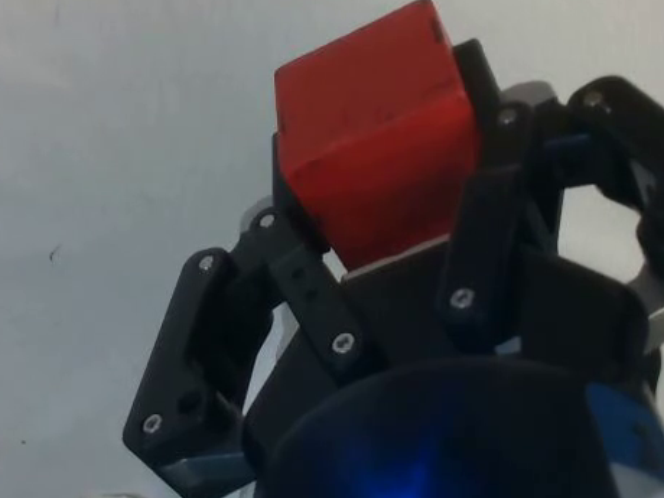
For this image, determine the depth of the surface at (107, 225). About 56.2 centimetres.
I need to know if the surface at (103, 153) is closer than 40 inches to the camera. Yes.
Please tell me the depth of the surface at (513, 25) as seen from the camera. About 49.1 centimetres.
